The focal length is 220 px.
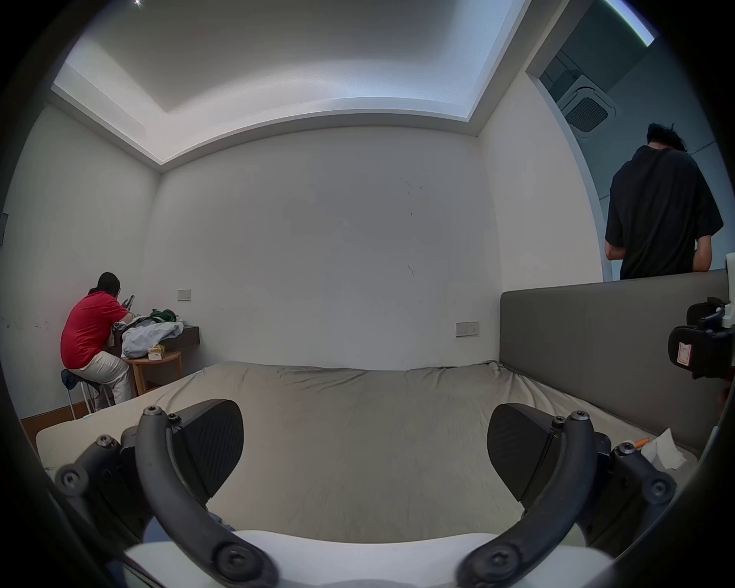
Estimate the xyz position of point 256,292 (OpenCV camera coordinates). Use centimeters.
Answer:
(-77.4, -2.1, 139.3)

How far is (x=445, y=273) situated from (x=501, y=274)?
44.7 cm

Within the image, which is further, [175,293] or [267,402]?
[175,293]

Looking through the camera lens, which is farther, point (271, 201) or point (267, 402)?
point (271, 201)

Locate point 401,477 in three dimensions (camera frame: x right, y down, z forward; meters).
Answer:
(0.084, 0.462, 0.422)

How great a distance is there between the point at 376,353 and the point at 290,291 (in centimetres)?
69.8

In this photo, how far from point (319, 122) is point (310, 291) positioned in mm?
1359

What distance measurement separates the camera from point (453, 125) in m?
1.346

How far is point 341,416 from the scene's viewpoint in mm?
760

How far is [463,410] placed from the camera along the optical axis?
752mm

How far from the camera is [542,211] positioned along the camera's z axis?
35.32 inches

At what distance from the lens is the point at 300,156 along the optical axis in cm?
142.8

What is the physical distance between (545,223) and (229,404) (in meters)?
1.380

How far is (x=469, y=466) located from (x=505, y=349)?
1.032 metres

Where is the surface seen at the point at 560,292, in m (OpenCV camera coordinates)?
(0.894, -0.014, 0.755)

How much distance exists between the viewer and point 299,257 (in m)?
1.398

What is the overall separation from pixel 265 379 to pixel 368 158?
5.380ft

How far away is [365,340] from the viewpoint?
4.514ft

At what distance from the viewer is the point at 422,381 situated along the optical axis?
111.9cm

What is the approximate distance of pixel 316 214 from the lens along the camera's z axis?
4.620 ft

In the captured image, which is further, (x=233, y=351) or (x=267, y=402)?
(x=233, y=351)
